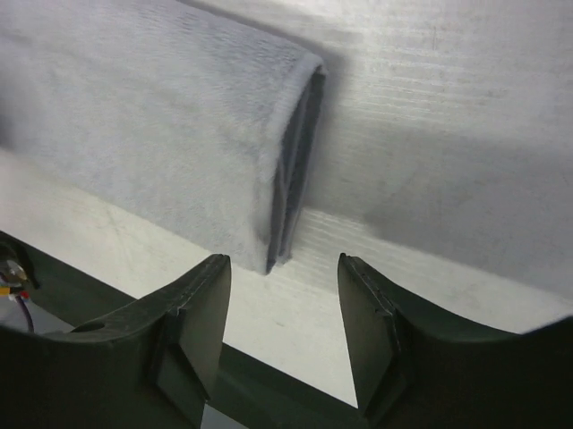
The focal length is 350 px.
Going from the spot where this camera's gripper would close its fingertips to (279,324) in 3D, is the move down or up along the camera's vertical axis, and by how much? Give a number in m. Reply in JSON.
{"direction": "down", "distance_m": 0.056}

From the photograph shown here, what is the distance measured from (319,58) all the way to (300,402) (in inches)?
10.11

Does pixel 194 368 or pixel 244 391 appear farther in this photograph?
pixel 244 391

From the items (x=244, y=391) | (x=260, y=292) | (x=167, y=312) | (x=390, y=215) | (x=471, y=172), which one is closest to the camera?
(x=167, y=312)

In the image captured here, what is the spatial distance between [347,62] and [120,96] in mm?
110

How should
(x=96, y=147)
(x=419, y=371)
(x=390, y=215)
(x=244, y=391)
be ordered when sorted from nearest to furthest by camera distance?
(x=419, y=371)
(x=390, y=215)
(x=96, y=147)
(x=244, y=391)

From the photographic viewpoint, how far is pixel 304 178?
6.32 inches

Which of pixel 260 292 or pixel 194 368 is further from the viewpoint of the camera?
pixel 260 292

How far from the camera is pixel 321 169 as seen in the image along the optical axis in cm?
15.7

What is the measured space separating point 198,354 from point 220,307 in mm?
33

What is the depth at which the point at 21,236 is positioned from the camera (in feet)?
1.239

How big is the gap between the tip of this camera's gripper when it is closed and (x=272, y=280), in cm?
6.9

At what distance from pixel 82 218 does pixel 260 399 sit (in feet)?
0.710

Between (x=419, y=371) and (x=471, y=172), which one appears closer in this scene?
(x=419, y=371)

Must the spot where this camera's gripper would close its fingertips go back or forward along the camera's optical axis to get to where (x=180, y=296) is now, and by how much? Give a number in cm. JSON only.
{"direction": "back", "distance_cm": 5.6}

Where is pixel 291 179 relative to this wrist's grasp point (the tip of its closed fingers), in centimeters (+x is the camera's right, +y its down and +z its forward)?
(0.6, -3.4, 0.7)

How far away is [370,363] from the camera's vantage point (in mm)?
97

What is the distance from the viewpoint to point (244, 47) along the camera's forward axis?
0.132 m

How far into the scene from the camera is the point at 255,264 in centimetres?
18.4

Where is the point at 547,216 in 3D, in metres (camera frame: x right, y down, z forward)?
(0.093, 0.001, 0.123)

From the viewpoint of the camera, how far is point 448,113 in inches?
4.78

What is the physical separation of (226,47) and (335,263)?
113mm

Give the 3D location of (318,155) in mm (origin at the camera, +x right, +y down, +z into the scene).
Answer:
(15, -25, 154)

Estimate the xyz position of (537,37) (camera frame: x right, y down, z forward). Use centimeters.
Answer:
(7.3, -5.1, 10.0)

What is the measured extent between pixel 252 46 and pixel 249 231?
0.273 feet

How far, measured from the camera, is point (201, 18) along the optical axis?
13.6cm

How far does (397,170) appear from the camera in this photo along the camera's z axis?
5.54 inches
